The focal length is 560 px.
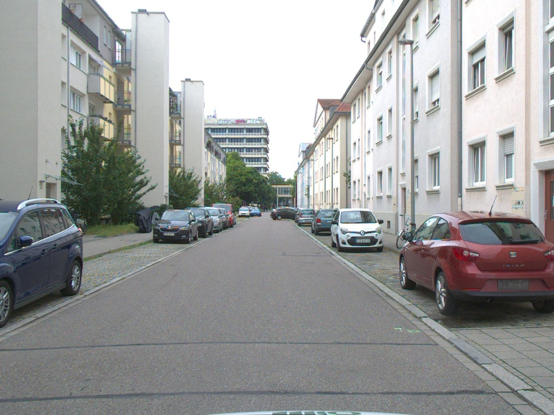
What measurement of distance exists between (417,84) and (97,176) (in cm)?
1728

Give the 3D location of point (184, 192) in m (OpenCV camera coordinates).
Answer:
(-8.92, -1.39, 53.87)

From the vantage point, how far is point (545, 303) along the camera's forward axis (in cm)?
803

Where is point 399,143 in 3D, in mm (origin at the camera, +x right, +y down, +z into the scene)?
(6286, -3147, 28589)

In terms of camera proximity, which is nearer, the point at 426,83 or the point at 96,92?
the point at 426,83

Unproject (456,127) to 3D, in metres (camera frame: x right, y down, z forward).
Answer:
(6.43, -2.72, 19.84)

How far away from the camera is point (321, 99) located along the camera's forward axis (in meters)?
77.1

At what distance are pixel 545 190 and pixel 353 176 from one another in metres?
32.8

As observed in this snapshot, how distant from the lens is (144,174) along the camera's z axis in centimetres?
4475

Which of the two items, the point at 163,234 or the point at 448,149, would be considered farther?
the point at 163,234

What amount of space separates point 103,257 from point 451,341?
44.6 feet

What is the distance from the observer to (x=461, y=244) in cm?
774

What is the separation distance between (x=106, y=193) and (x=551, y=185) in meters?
23.1

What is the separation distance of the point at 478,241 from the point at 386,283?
3.56 m

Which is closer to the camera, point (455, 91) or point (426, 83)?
point (455, 91)

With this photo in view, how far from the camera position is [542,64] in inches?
556

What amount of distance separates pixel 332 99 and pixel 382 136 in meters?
46.2

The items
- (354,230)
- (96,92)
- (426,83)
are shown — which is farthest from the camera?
(96,92)

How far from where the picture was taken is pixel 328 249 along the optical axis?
20905 mm

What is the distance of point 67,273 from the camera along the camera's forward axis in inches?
390

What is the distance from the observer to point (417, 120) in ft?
80.1

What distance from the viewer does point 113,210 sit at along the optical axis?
35826 mm

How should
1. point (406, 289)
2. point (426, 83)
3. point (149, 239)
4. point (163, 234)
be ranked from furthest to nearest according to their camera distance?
1. point (149, 239)
2. point (163, 234)
3. point (426, 83)
4. point (406, 289)
